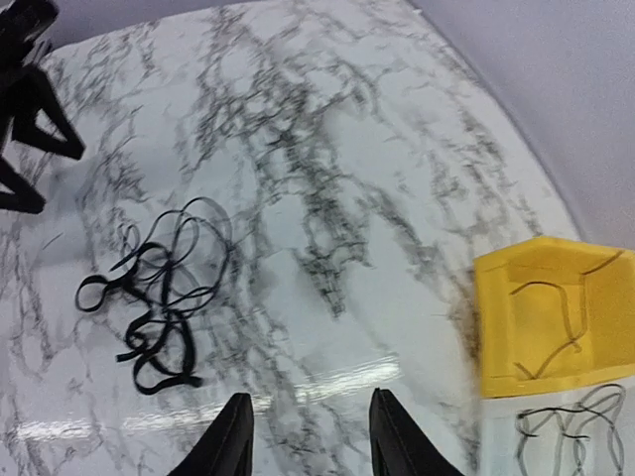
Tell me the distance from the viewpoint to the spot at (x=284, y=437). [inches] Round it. 9
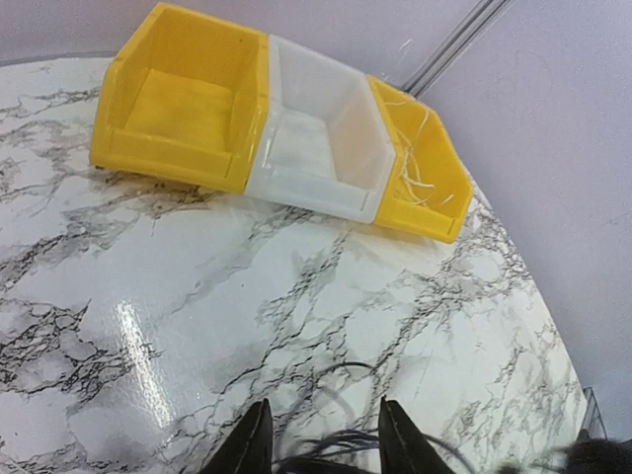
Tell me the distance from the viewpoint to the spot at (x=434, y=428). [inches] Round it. 10
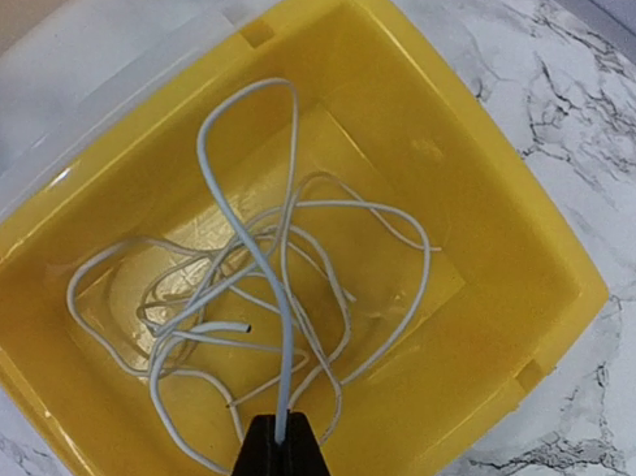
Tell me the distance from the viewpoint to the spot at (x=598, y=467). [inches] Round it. 7
